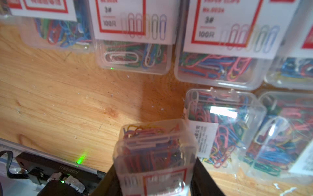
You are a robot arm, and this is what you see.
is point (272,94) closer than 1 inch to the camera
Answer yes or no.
No.
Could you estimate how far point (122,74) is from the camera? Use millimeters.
102 millimeters.
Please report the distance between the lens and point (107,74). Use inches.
4.1 inches.
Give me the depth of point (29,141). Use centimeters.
17.7 centimeters.
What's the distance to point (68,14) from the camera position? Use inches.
2.5 inches.
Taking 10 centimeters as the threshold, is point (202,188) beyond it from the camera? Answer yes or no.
No.
